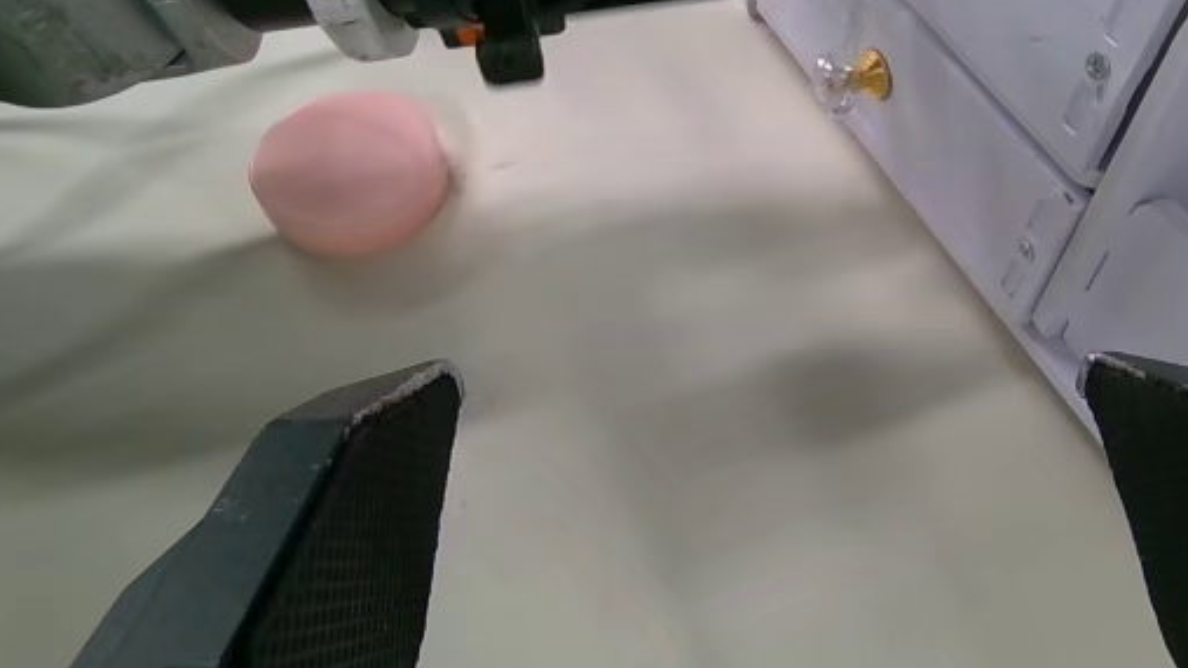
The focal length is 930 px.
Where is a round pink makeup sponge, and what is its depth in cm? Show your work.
Pixel: (350, 176)
Opposite edges: (263, 205), (438, 147)
Span in the image = √((438 - 263)² + (205 - 147)²) = 184 px
Physical span ≈ 5.1 cm
Depth = focal length × physical span / span in the image = 930 × 5.1 / 184 = 25.8 cm
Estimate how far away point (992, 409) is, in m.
0.23
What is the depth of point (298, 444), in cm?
7.2
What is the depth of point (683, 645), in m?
0.19
